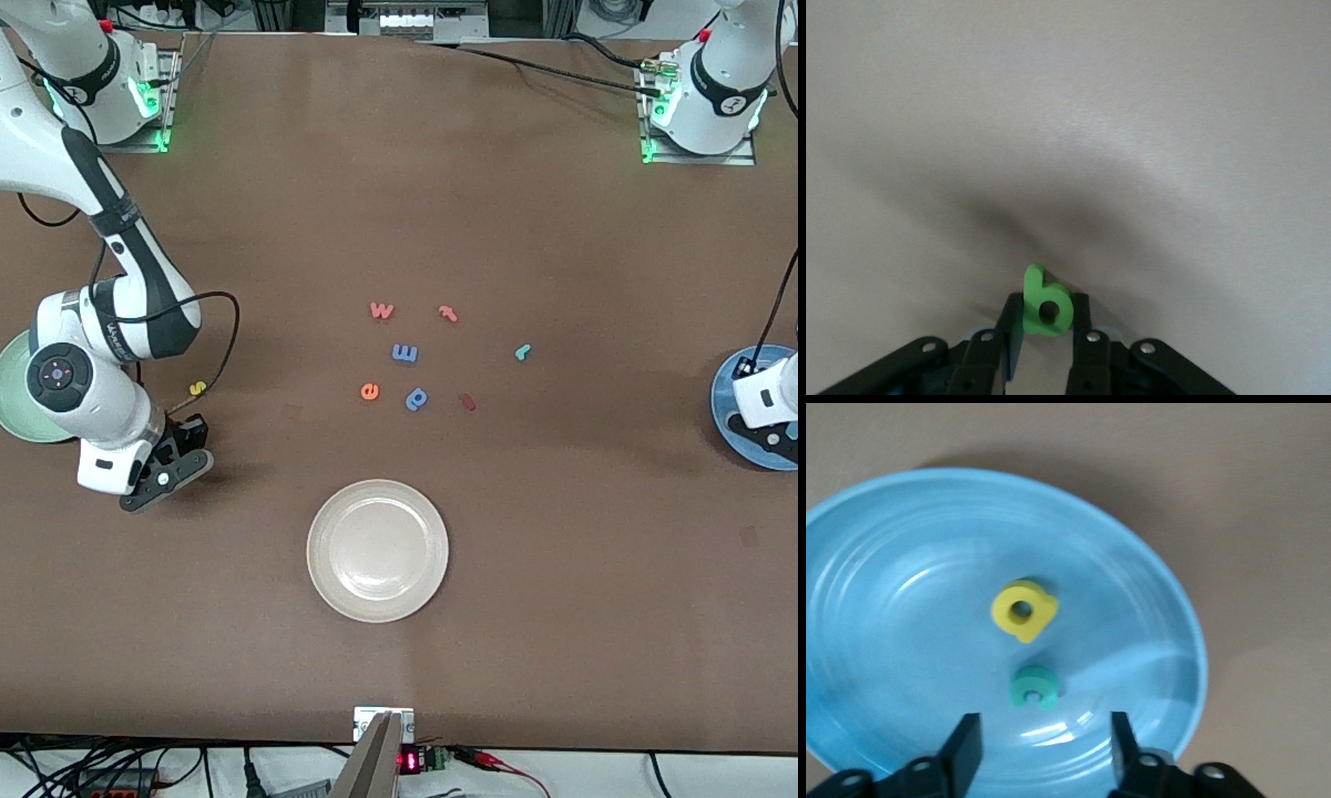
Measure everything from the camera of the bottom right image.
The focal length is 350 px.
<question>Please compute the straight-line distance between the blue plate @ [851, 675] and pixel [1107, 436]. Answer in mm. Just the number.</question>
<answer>162</answer>
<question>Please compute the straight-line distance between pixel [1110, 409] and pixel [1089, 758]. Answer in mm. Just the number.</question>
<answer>173</answer>
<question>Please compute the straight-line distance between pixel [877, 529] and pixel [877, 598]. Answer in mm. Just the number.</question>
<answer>34</answer>
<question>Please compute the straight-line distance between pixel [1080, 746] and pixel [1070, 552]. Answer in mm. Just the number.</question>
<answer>114</answer>
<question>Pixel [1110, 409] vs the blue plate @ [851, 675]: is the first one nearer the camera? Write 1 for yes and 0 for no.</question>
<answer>1</answer>
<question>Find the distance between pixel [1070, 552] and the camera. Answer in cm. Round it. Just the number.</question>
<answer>14</answer>
